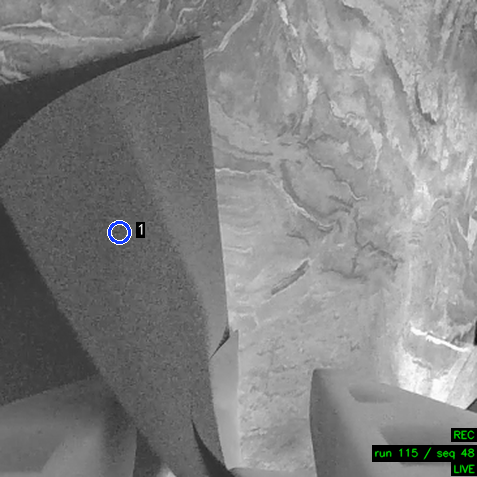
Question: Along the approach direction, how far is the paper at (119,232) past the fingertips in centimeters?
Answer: 2.9

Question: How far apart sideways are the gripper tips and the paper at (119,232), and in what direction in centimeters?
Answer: 2.3 to the left

